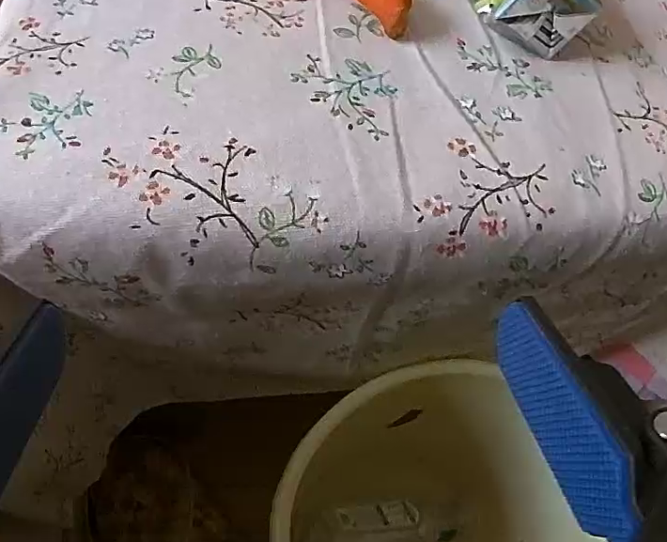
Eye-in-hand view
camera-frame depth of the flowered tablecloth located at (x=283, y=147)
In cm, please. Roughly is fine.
22cm
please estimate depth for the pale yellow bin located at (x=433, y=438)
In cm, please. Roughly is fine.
48cm
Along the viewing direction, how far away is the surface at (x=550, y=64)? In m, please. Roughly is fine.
0.26m
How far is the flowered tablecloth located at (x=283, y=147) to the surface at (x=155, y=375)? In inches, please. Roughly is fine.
8in
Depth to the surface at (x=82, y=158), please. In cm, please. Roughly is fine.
20cm
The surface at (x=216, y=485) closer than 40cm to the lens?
no
